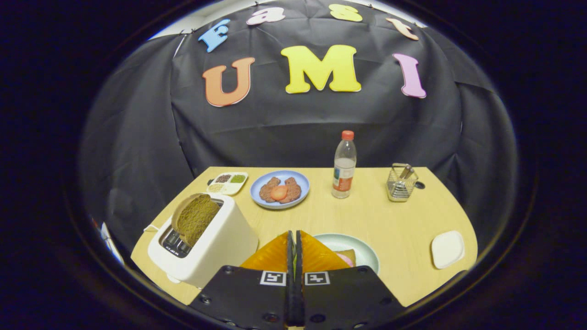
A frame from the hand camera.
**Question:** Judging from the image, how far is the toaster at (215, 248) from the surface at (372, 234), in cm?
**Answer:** 34.9 centimetres

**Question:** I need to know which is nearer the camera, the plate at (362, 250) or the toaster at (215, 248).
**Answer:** the toaster

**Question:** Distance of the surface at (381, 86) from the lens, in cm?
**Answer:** 52.8 centimetres

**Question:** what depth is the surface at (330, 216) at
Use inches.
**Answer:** 15.6 inches

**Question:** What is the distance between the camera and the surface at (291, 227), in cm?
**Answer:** 37.2 centimetres

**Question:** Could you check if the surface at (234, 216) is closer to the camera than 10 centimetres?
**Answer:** no

